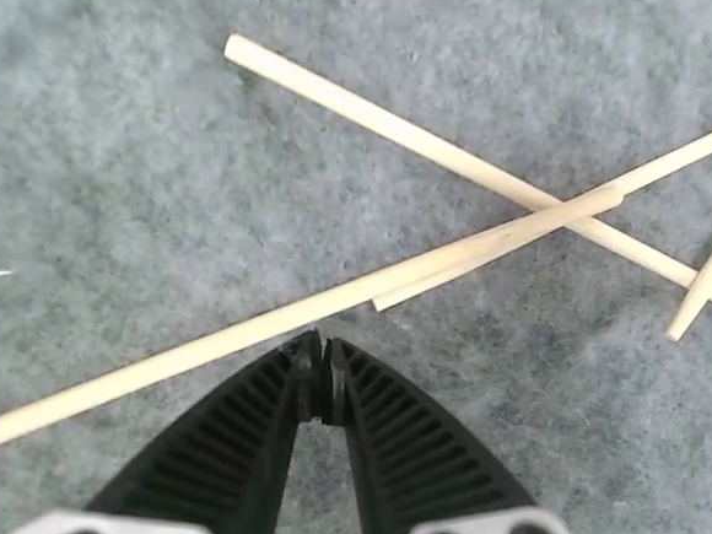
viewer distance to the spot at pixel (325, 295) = 140 mm
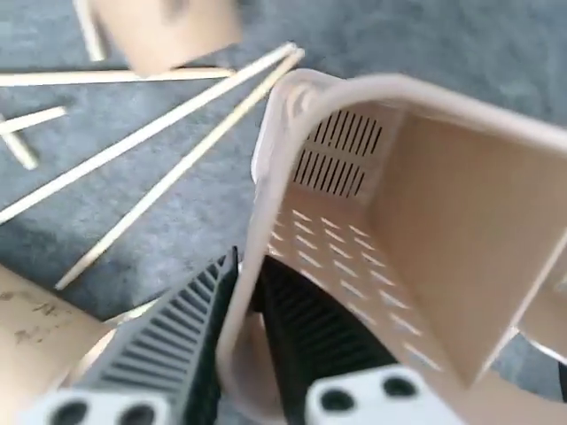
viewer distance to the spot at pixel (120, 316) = 256 mm
